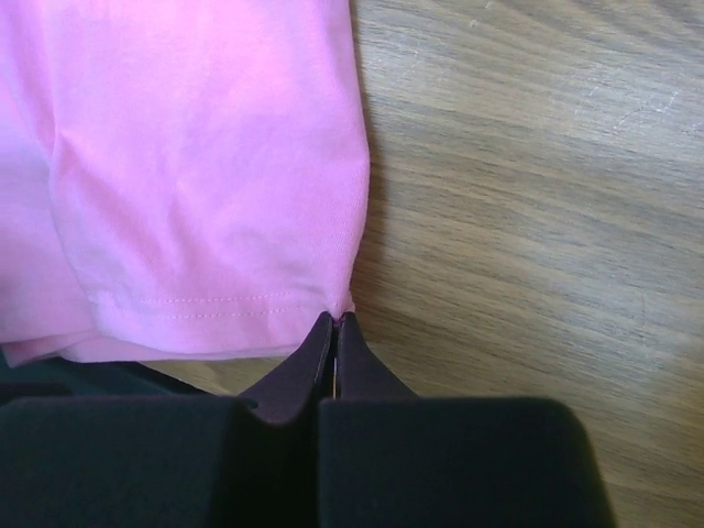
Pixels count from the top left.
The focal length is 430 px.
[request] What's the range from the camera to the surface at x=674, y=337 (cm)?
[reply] Roughly 13.9 centimetres
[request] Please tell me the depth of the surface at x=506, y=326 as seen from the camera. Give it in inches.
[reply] Roughly 6.0 inches
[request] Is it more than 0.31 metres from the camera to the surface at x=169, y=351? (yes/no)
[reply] No
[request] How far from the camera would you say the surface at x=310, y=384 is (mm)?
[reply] Roughly 86 millimetres
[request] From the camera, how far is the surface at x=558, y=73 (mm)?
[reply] Roughly 131 millimetres
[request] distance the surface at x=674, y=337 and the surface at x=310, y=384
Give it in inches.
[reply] Roughly 4.9 inches
